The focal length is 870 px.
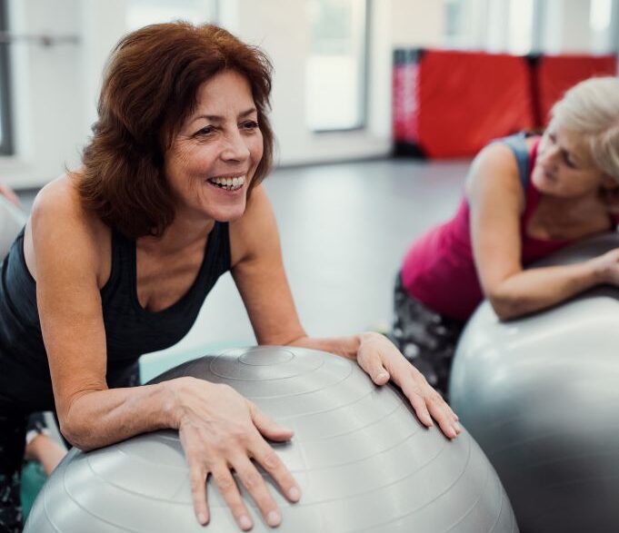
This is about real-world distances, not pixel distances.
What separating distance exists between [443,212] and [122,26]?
2389 millimetres

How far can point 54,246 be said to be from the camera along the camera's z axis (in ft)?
3.97

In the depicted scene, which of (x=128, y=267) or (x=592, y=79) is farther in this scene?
(x=592, y=79)

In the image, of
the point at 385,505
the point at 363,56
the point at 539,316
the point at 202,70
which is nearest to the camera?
the point at 385,505

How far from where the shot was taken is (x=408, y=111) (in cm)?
747

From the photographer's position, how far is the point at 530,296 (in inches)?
68.3

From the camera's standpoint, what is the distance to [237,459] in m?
1.00

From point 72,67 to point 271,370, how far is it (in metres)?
4.82

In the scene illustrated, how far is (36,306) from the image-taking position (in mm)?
1352

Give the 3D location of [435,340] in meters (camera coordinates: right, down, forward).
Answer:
(0.33, 0.19, 2.25)

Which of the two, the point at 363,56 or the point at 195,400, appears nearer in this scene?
the point at 195,400

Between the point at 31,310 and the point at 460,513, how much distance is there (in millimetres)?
726

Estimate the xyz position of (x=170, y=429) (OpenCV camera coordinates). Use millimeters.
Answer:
(-173, 203, 1087)

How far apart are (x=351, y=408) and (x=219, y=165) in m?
0.40

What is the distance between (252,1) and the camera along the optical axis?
645 centimetres

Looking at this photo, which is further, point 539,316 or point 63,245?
point 539,316

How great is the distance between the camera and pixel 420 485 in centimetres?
107

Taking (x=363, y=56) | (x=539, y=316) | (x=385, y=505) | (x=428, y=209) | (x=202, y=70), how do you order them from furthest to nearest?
(x=363, y=56) > (x=428, y=209) > (x=539, y=316) > (x=202, y=70) > (x=385, y=505)

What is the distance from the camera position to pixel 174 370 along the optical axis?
1281 millimetres

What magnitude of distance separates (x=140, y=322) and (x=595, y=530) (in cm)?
86

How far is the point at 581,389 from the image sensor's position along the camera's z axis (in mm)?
1507

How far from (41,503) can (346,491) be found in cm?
42

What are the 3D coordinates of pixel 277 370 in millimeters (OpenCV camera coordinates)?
(-44, 142, 1198)
